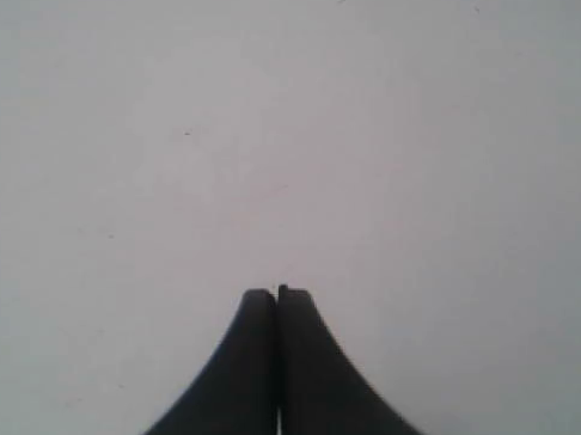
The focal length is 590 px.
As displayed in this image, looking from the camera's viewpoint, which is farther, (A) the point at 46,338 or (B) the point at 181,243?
(B) the point at 181,243

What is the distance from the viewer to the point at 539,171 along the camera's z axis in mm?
293

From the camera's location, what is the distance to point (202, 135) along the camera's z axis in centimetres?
32.1

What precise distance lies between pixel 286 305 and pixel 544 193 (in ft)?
0.71

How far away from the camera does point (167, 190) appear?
295 millimetres

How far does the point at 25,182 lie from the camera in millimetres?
303

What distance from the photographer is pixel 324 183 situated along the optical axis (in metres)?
0.29

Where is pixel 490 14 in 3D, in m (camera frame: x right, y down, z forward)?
(0.131, -0.133, 0.386)

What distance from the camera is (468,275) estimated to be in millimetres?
257

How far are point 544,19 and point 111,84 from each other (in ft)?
0.91

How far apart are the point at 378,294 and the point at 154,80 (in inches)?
7.72

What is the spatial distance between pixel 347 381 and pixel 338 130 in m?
0.24

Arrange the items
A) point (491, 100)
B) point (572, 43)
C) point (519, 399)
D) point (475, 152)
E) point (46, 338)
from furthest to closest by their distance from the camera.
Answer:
point (572, 43), point (491, 100), point (475, 152), point (46, 338), point (519, 399)

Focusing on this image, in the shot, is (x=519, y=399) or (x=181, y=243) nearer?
(x=519, y=399)

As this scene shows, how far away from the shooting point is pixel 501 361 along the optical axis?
0.764 feet

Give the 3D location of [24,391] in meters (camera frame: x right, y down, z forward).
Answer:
(-0.103, 0.067, 0.231)

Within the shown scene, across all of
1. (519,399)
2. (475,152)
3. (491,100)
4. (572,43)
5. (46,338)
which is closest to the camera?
(519,399)

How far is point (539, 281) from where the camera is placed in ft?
0.83

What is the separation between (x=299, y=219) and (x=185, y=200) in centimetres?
5.8

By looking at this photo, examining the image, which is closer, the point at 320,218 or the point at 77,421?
the point at 77,421

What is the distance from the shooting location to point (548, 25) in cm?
37.4

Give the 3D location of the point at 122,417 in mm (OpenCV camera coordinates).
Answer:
(-62, 74, 223)

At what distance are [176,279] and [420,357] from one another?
0.11 metres
